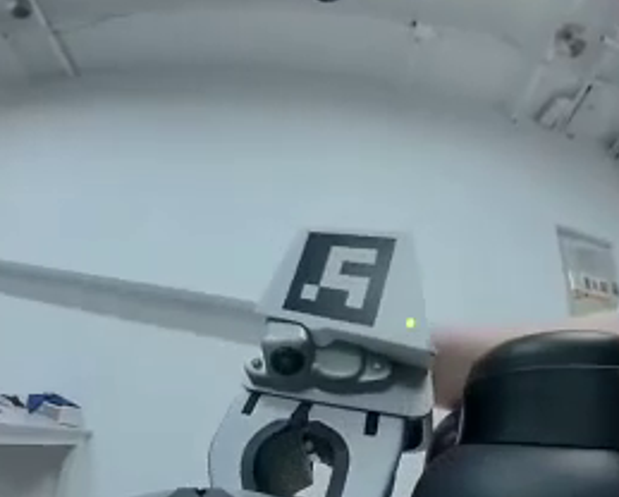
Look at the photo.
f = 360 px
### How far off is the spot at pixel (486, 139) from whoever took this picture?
The spot at pixel (486, 139) sits about 230.2 centimetres away.

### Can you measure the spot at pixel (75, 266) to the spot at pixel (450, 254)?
Somewhere around 192.1 centimetres.

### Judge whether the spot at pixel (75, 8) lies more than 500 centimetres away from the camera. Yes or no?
no

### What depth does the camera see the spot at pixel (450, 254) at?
Somewhere near 187.8 centimetres.

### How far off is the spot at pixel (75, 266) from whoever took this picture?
Roughly 159.9 centimetres from the viewpoint.

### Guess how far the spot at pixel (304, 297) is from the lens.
Roughly 19.7 centimetres.

